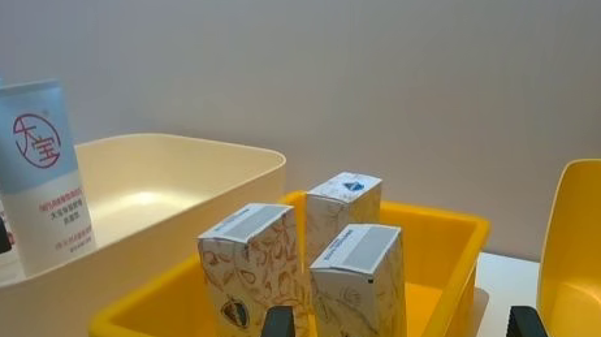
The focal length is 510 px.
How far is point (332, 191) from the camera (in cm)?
36.9
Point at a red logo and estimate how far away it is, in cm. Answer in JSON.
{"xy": [38, 139], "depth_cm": 34.8}
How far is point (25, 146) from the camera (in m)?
0.343
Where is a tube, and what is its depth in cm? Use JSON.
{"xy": [21, 120], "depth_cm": 33.9}
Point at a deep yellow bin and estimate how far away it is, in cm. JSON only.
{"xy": [156, 318], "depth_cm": 30.5}
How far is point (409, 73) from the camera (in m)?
0.491
